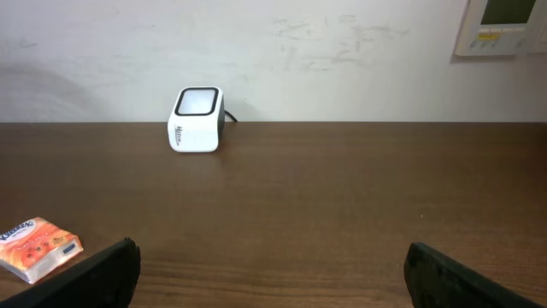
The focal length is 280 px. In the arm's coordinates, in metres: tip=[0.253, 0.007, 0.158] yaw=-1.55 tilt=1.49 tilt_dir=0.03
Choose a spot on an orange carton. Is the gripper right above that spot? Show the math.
Orange carton: at (38, 246)
Spot straight below the gripper: below the image
Offset right in the image ≈ -0.247 m
Offset up in the image ≈ 0.133 m
Image right, in the arm's axes = (cos(yaw), sin(yaw)) = (cos(-1.55), sin(-1.55)) = (0.021, -1.000)
Image up, in the arm's axes = (-sin(yaw), cos(yaw)) = (1.000, 0.021)
Move = offset right × image right + offset up × image up = -0.247 × (0.021, -1.000) + 0.133 × (1.000, 0.021) = (0.128, 0.250) m
New position = tip + move = (0.253, 0.007) + (0.128, 0.250) = (0.381, 0.257) m
Distance to move = √(0.128² + 0.250²) = 0.281 m
Lined up (within 0.02 m)? 0.281 ≥ 0.02, so no
